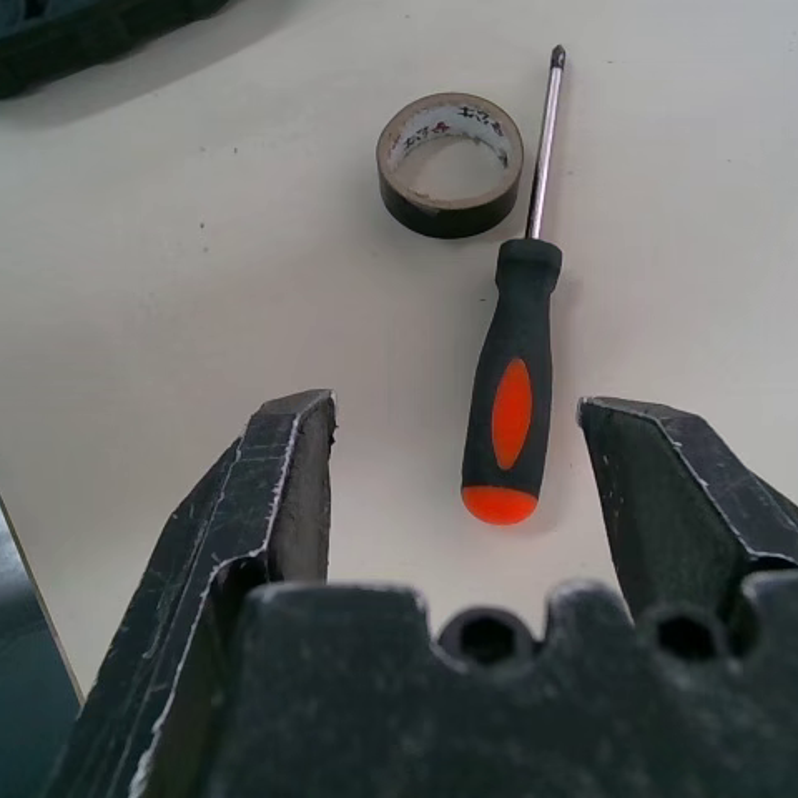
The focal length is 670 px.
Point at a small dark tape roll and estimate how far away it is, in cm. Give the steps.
Location: (441, 115)
Edge pixels: (449, 93), (449, 238)
Apparent size = 238 - 93 = 145 px
Actual size: about 5.5 cm
Depth = focal length * actual size / apparent size = 670 * 5.5 / 145 = 25.4 cm
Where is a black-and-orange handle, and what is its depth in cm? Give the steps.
Location: (502, 466)
Edge pixels: (476, 376), (550, 386)
Apparent size = sqrt((550 - 476)^2 + (386 - 376)^2) = 75 px
Actual size: about 2.3 cm
Depth = focal length * actual size / apparent size = 670 * 2.3 / 75 = 20.5 cm
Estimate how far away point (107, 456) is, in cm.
21.4
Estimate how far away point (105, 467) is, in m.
0.213
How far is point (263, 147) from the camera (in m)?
0.254
